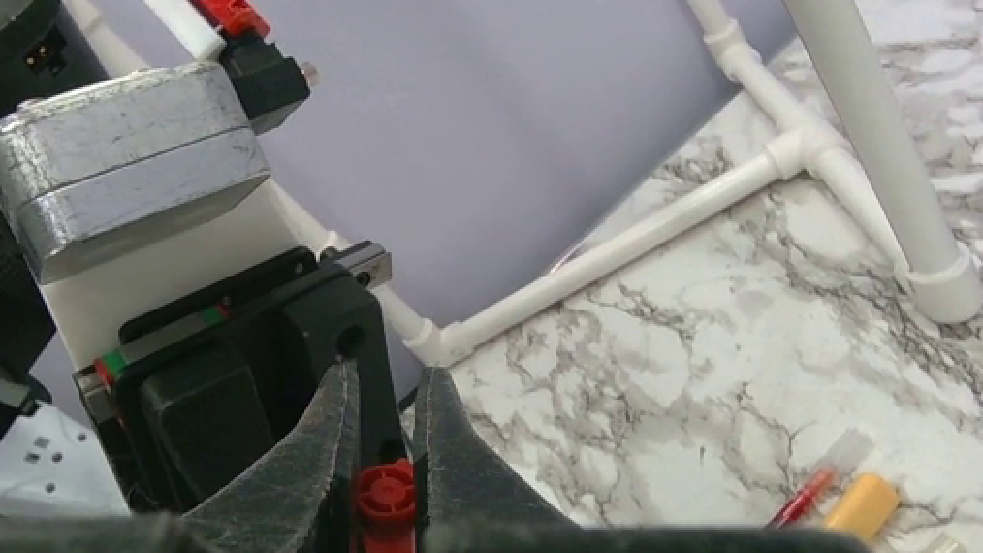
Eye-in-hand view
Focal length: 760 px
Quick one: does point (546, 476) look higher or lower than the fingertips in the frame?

Lower.

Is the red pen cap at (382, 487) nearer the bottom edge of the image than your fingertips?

Yes.

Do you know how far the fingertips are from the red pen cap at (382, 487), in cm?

3.8 cm.

